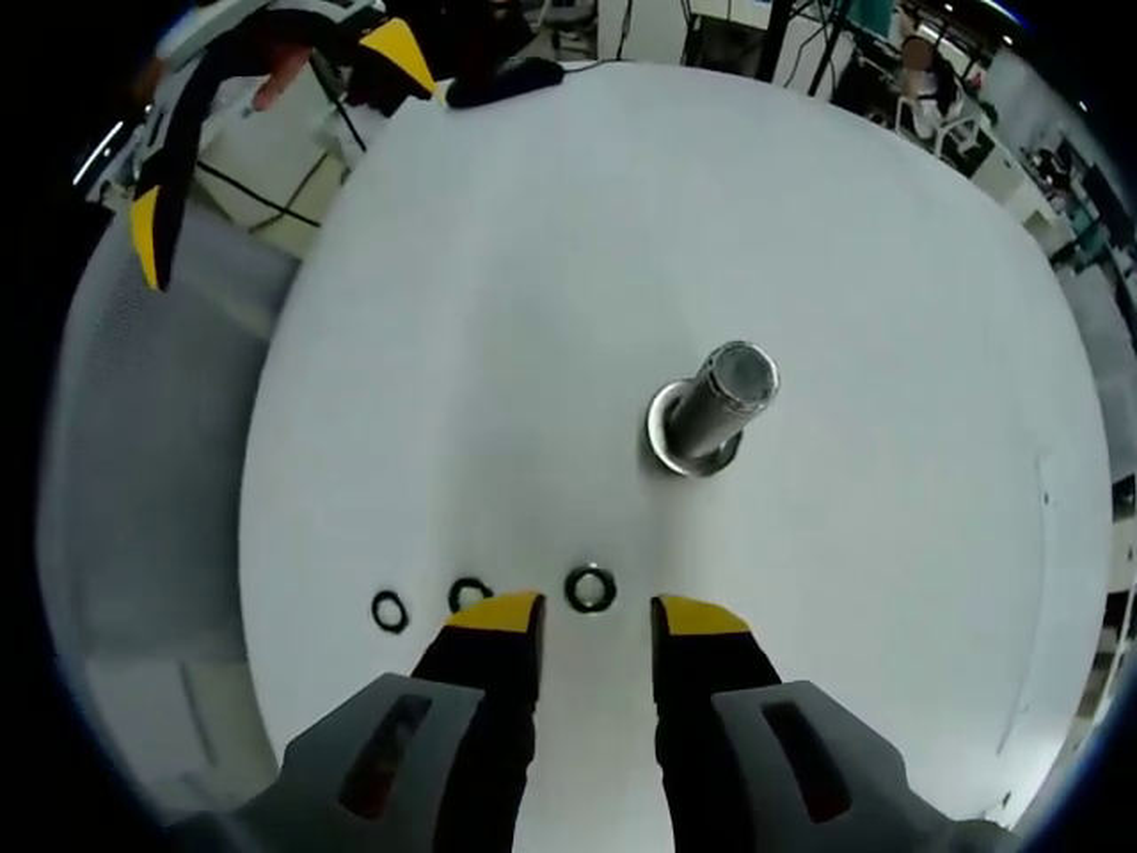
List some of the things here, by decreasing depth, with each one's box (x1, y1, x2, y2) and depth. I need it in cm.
- black rubber ring: [448, 578, 494, 613]; 13.2 cm
- metal bolt: [647, 341, 780, 476]; 10.4 cm

